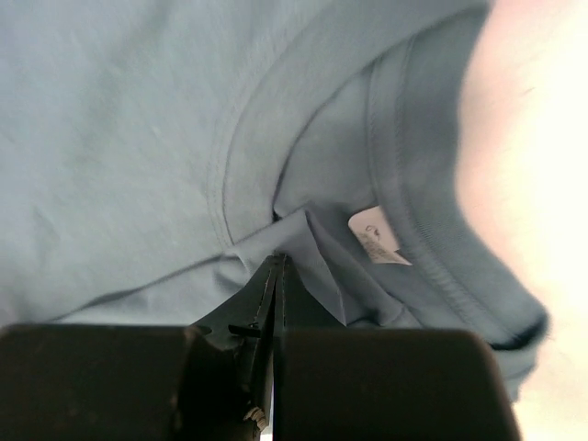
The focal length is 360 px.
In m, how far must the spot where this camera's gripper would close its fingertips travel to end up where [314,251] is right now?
0.016

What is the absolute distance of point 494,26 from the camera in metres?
0.107

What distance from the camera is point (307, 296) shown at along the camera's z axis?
100 millimetres

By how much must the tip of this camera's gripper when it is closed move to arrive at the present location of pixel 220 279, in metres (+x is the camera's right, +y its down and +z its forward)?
(-0.029, 0.009, 0.023)

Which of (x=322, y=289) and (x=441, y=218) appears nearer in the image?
(x=441, y=218)

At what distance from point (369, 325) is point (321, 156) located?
8.5 cm

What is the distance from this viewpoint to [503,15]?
0.106 metres

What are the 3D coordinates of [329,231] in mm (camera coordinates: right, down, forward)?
(15, 2, 150)

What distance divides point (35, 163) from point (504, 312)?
21.9 centimetres

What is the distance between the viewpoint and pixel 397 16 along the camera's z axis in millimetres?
104

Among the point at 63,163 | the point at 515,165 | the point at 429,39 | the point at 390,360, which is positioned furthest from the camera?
the point at 63,163

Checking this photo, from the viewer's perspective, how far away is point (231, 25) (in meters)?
0.115

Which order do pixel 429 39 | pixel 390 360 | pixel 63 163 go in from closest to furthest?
1. pixel 390 360
2. pixel 429 39
3. pixel 63 163

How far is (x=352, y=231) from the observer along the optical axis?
0.148 metres

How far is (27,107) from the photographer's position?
0.467ft

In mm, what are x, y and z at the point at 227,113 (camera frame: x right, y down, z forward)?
(-24, -41, 130)

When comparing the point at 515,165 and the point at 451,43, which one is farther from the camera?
the point at 515,165

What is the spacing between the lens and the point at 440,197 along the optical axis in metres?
0.135

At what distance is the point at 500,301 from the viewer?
0.158 m

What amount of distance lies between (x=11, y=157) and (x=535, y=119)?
209 millimetres

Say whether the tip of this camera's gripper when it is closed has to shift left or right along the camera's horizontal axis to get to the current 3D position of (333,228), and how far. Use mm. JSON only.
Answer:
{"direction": "right", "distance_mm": 23}

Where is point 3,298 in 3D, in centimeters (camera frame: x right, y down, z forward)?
(-17.5, 4.3, 21.4)

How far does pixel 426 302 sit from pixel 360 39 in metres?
0.114

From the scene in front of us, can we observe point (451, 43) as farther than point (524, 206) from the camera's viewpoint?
No

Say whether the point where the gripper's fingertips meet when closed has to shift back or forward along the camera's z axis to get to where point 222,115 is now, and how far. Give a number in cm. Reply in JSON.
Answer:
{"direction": "back", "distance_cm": 1.9}

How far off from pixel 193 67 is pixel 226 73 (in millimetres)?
12

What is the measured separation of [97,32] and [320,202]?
99 mm
